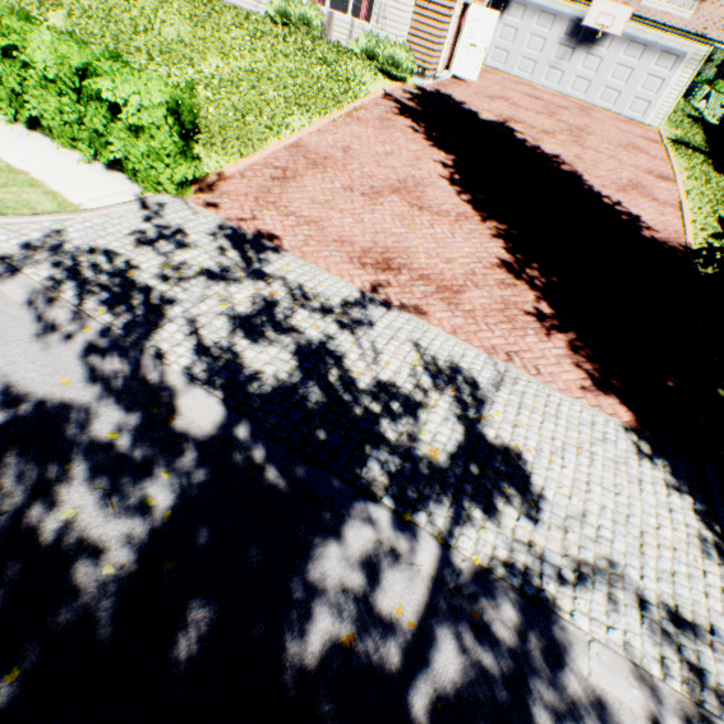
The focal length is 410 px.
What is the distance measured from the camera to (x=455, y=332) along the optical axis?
22.2ft

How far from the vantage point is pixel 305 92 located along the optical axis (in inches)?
480

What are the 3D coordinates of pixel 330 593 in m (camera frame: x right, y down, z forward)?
(-0.28, 2.05, 3.63)

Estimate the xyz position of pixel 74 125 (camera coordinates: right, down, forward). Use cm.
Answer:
(-520, -428, 759)

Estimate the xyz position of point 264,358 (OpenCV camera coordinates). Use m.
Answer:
(-1.26, -0.05, 5.39)

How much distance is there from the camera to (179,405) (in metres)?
4.66

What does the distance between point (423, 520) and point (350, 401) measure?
1658 millimetres

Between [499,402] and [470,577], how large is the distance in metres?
2.54

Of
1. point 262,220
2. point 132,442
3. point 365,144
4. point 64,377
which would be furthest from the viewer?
point 365,144

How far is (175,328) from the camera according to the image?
545 centimetres

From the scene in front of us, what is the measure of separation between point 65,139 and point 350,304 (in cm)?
636

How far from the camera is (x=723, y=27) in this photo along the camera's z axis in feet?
55.7

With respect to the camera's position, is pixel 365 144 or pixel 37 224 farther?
pixel 365 144

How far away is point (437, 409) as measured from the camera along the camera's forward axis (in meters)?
5.39

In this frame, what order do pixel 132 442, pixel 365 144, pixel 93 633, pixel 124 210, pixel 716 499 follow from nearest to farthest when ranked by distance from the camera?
pixel 93 633 < pixel 132 442 < pixel 716 499 < pixel 124 210 < pixel 365 144

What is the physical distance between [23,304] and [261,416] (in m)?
3.37

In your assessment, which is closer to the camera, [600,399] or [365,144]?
[600,399]

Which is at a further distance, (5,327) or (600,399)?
(600,399)

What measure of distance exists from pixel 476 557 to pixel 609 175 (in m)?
13.2

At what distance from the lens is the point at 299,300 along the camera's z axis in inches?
253

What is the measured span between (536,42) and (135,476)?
2567cm

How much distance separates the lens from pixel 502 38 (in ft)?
67.4

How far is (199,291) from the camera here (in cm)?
603
